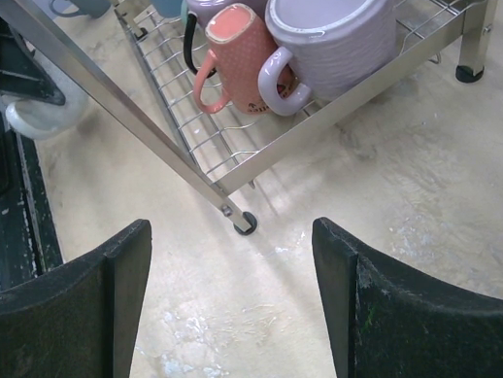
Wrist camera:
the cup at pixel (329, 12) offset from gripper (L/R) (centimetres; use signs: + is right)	7
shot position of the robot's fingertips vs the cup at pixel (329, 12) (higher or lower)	lower
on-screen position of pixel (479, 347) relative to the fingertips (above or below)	below
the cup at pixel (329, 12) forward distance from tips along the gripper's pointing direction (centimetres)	20
